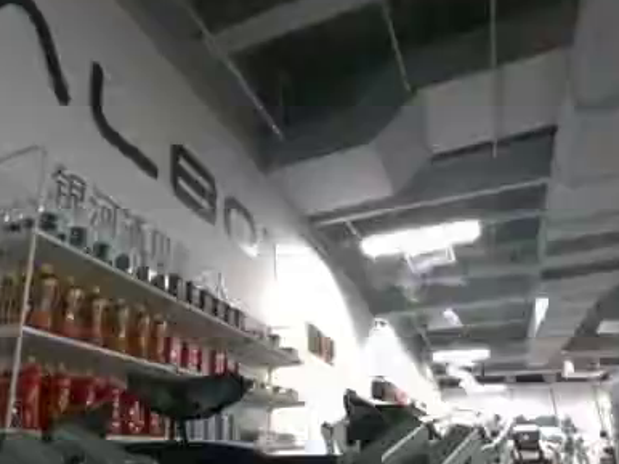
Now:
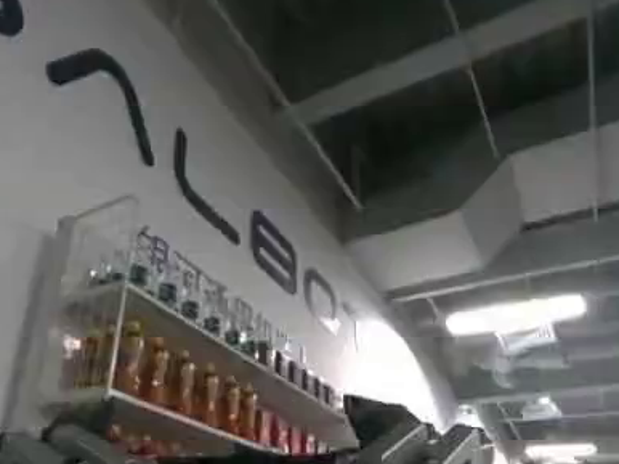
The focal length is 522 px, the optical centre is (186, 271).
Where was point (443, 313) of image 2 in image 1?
[360, 236]
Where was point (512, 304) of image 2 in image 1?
[427, 230]
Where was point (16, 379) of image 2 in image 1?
out of view
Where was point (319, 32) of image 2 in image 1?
out of view
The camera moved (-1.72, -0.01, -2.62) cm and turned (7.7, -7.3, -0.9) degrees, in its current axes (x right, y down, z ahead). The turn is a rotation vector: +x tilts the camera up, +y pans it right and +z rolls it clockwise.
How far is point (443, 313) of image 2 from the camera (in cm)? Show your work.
Same point in image 1: (360, 236)
Lens distortion: small
Corrected for the turn = (360, 236) rotated by (-7.7, 7.3, 0.9) degrees = (438, 310)
Parallax in x = 438 - 443 = -5 px, too small to triangulate
Depth ≈ 317.7 cm
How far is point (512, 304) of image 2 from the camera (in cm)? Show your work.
Same point in image 1: (427, 230)
Lens distortion: small
Corrected for the turn = (427, 230) rotated by (-7.7, 7.3, 0.9) degrees = (513, 305)
Parallax in x = 513 - 512 = 1 px, too small to triangulate
Depth ≈ 300.2 cm
